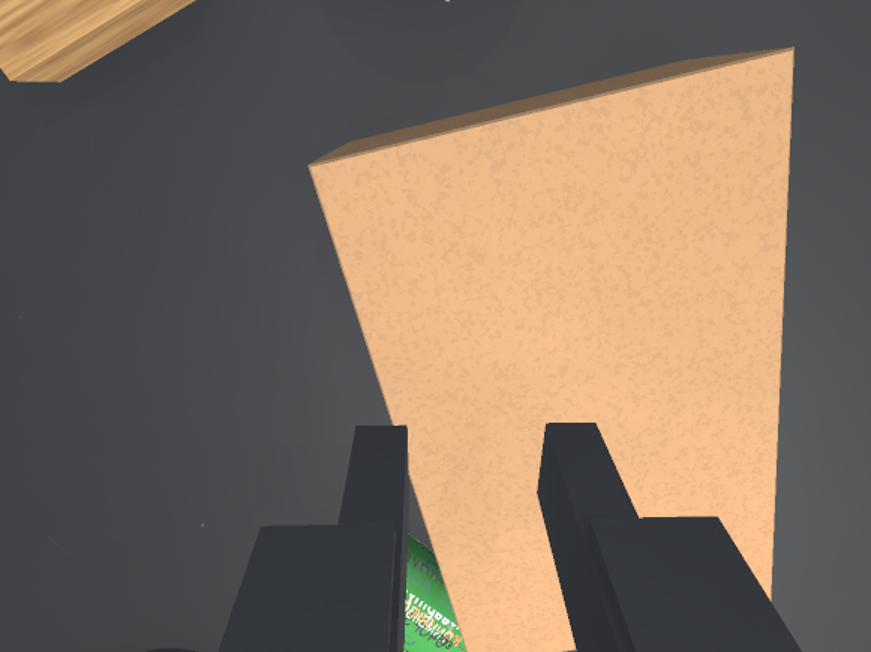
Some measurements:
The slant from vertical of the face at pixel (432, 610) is 47°.
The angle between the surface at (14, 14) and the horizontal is 0°.
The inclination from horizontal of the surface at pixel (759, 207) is 0°.
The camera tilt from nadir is 25°.
